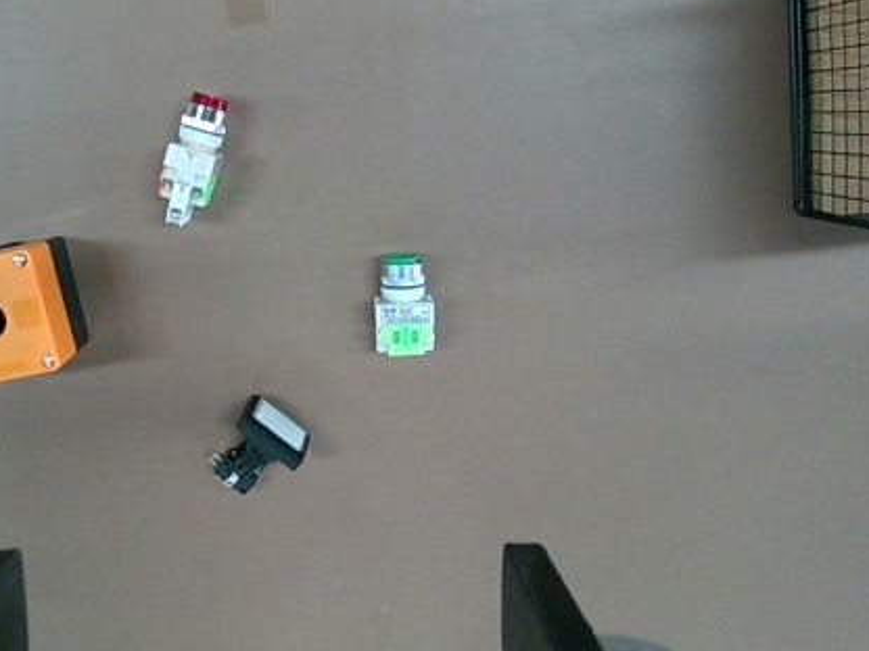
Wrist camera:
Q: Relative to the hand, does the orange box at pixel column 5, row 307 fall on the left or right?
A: left
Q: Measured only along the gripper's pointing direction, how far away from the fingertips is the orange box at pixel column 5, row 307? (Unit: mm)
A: around 322 mm
